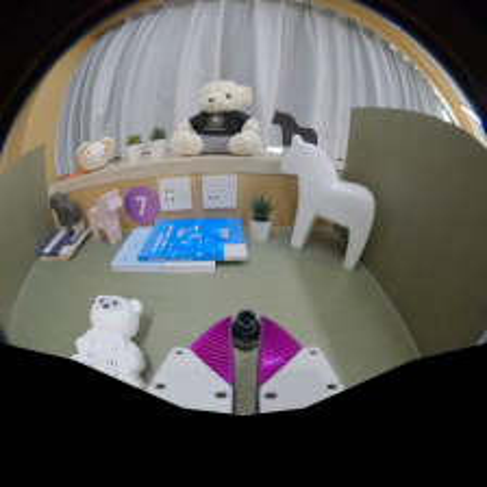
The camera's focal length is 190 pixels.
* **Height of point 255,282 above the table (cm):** 0.0
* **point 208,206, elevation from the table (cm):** 7.2
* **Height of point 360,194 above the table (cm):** 17.6
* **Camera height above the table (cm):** 26.1
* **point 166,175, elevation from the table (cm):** 15.9
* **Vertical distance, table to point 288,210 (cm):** 5.8
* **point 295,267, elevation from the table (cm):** 0.0
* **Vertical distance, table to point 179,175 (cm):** 15.6
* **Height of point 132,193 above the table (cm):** 12.1
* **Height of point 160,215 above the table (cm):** 4.7
